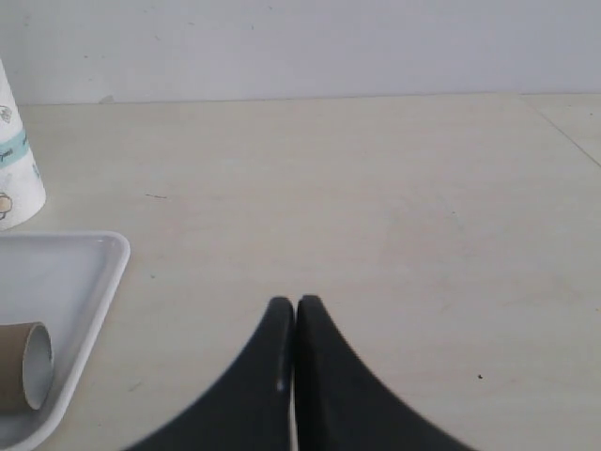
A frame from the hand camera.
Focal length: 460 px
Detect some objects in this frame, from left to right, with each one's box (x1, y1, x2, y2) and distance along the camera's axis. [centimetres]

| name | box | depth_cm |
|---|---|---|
| white tray | [0, 232, 130, 451] | 35.7 |
| brown cup | [0, 322, 54, 413] | 26.7 |

